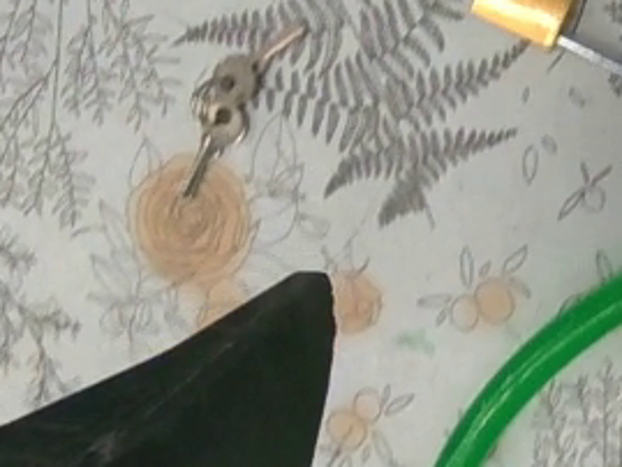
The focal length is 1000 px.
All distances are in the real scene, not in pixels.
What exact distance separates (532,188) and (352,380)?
8.0cm

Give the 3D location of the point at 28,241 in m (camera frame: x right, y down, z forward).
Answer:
(-0.086, 0.002, 0.351)

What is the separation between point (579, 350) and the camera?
270 mm

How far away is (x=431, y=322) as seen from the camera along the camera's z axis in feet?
0.983

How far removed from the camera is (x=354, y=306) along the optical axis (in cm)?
30.9

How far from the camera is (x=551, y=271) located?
284mm

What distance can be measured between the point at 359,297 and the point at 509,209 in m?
0.053

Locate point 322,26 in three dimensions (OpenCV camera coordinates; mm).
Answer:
(4, -62, 306)

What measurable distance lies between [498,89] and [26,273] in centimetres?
16.4

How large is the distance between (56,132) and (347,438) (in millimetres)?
134

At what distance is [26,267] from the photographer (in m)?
0.352

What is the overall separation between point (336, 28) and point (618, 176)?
96mm

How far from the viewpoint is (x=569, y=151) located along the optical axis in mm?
279

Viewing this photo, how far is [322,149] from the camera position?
309 millimetres

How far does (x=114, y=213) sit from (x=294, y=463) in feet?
0.695

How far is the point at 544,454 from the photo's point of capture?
11.37 inches

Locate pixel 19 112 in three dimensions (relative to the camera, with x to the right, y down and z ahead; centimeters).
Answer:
(-8.9, -3.9, 34.9)

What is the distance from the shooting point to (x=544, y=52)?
0.918ft
